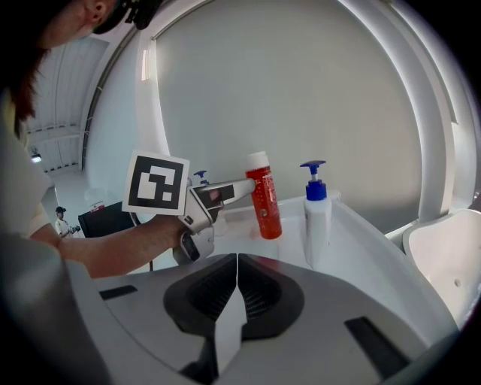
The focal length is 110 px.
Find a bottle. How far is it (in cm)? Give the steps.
Position in the image: (264, 198)
Opposite edges: (253, 198), (275, 193)
Size in the image = √((275 - 253)² + (198 - 193)²) = 23 px
Actual size ≈ 5.2 cm
Depth = focal length × actual size / size in the image = 110 × 5.2 / 23 = 24.9 cm
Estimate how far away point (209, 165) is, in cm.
52.8
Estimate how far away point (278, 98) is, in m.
0.36
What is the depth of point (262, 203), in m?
0.24
